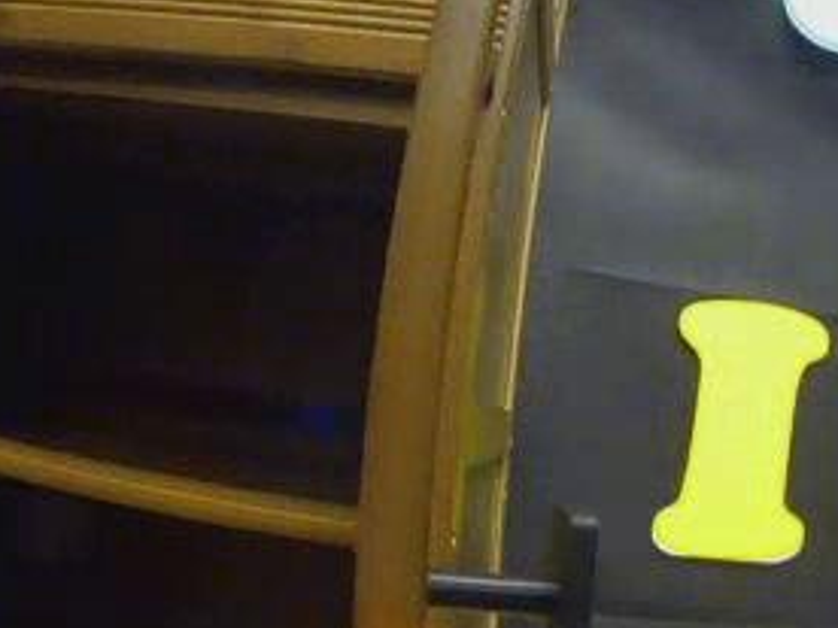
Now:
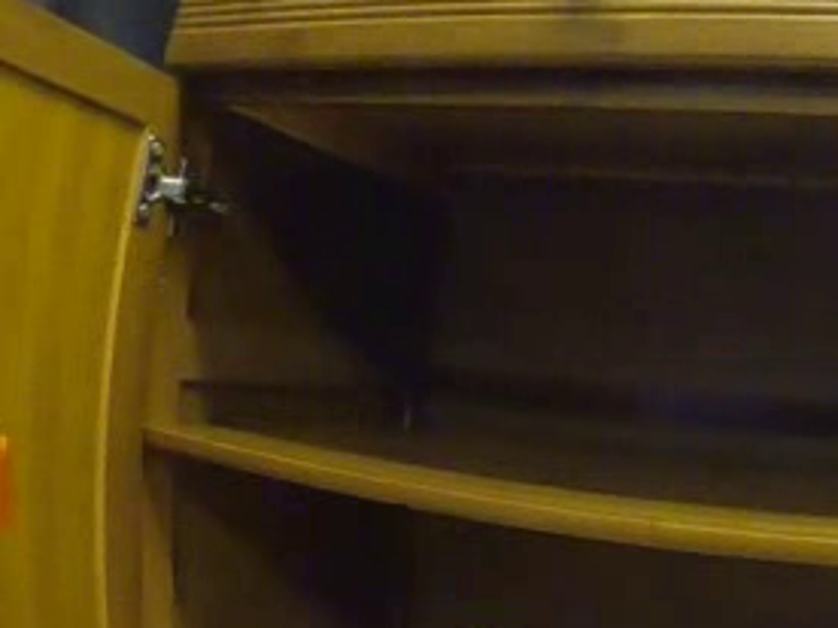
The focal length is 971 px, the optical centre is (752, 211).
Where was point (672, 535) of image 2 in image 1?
out of view
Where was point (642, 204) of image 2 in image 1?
[117, 199]
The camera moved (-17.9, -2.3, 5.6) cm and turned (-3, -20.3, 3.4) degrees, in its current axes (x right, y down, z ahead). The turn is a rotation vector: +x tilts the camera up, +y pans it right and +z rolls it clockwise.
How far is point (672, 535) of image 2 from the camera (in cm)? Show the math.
In image 1: out of view, so can't triangulate
Depth: about 39.9 cm
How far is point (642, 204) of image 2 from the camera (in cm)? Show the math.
In image 1: (117, 199)
Lens distortion: too large to triangulate
Depth: about 81.8 cm
